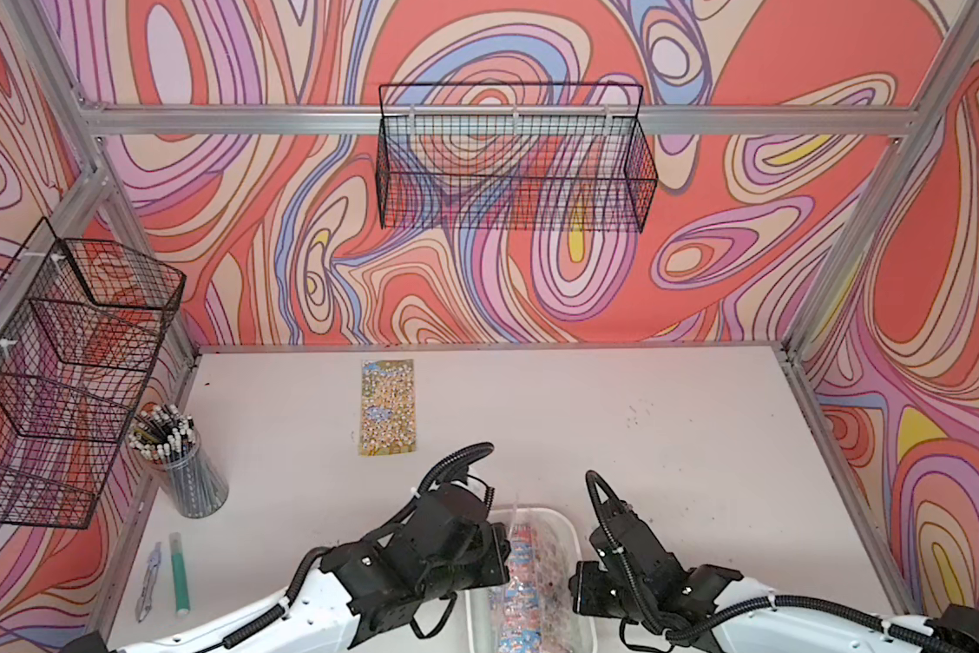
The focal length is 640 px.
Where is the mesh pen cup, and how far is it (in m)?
(198, 496), 0.960 m
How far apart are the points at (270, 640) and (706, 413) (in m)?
0.880
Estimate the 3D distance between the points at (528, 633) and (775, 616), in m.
0.360
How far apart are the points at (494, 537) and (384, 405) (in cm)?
49.9
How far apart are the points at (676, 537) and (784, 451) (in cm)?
27.5
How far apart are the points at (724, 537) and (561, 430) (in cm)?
30.8
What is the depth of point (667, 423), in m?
1.116
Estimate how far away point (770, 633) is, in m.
0.557
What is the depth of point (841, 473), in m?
1.101
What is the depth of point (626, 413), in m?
1.126
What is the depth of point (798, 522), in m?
0.989
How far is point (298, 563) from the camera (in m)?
0.546
